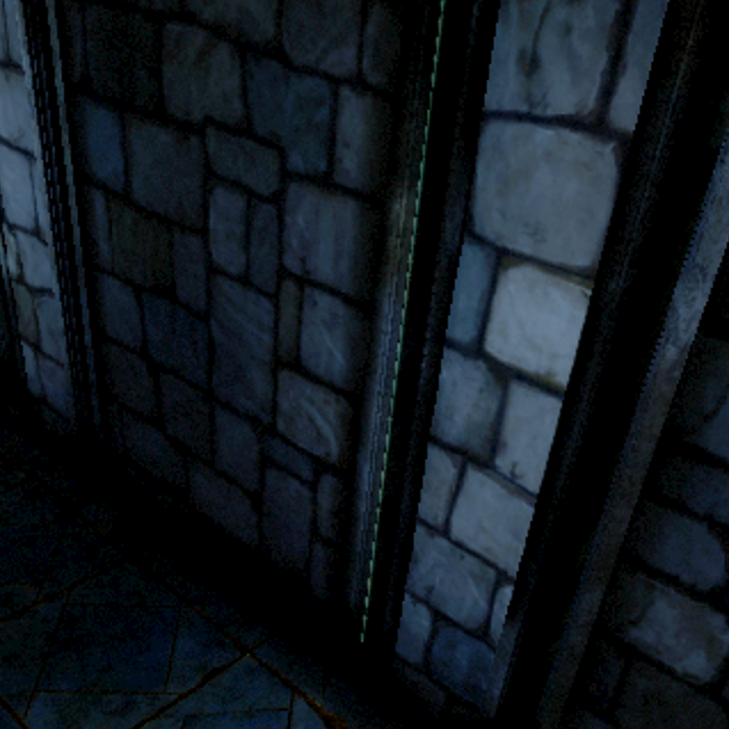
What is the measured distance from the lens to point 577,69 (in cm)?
237

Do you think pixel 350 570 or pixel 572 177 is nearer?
pixel 572 177

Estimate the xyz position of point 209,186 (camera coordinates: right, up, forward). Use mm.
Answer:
(-712, 831, 3807)

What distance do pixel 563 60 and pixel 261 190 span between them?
62.6 inches

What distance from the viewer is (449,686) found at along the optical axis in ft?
11.7

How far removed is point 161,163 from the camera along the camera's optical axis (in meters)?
4.01

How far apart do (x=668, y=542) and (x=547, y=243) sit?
3.87ft

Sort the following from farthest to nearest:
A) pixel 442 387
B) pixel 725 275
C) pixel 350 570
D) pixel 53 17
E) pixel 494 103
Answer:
pixel 53 17 → pixel 350 570 → pixel 442 387 → pixel 494 103 → pixel 725 275

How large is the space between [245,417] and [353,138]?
169 centimetres

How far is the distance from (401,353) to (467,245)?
2.15 feet

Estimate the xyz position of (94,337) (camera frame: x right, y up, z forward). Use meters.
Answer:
(-1.67, 0.14, 5.01)

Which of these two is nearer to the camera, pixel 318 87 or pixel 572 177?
pixel 572 177

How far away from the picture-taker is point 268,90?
3353 mm

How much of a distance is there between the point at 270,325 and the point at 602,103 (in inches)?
77.4

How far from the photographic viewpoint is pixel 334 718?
12.4ft

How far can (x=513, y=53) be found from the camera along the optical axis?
2.51 m

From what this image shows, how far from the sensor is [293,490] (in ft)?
13.2

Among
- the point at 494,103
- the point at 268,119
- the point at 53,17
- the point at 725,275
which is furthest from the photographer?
the point at 53,17

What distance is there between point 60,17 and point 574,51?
9.76 ft

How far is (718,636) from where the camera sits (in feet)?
8.05

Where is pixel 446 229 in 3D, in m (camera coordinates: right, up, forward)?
(0.33, 0.50, 2.86)

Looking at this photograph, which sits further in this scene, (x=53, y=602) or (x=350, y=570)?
(x=53, y=602)

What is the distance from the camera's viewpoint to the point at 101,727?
3.69 metres
